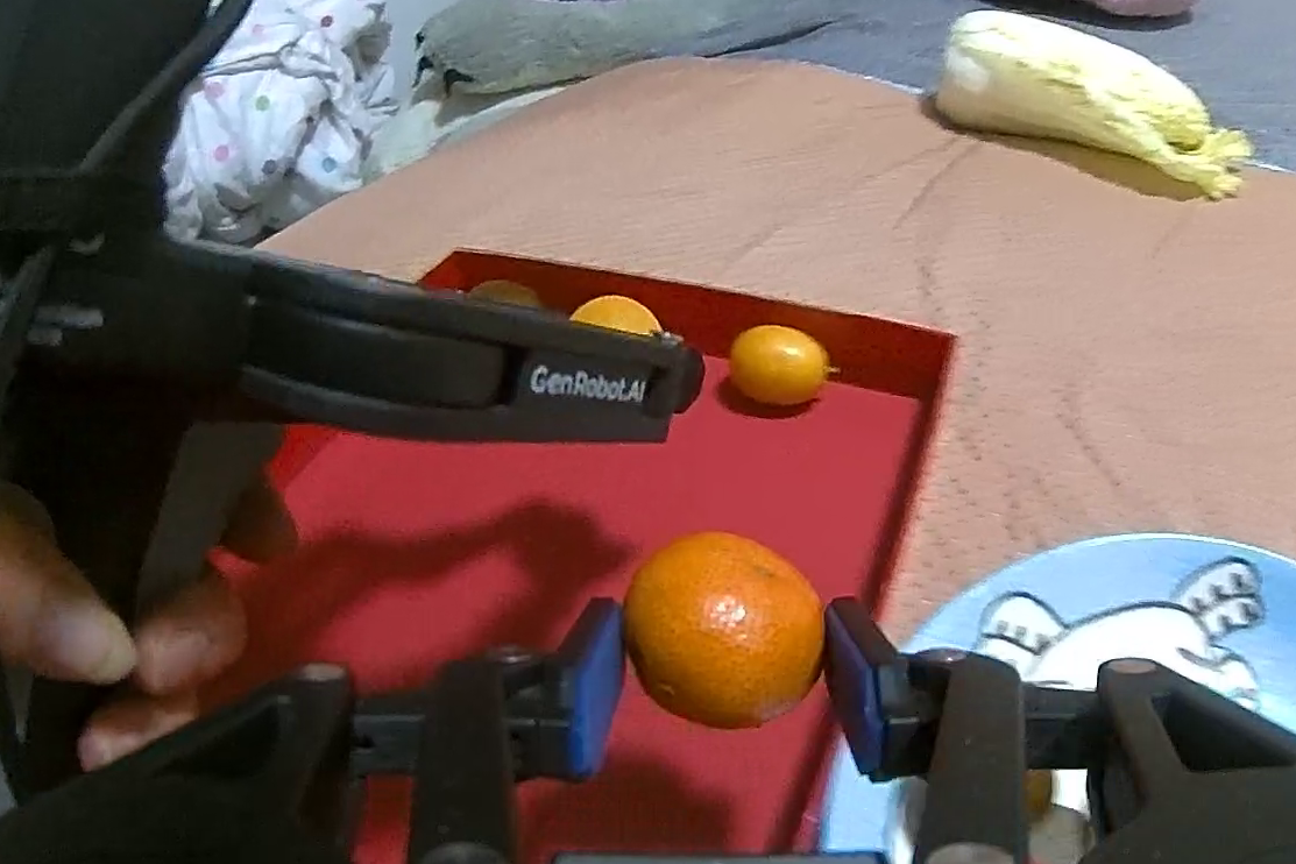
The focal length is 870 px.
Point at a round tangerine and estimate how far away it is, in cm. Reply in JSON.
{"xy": [724, 629], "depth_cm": 12.7}
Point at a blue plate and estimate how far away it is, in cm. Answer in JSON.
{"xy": [1289, 623], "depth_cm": 23.1}
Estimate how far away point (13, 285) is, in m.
0.07
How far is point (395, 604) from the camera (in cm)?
27.6
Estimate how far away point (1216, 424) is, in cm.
31.7
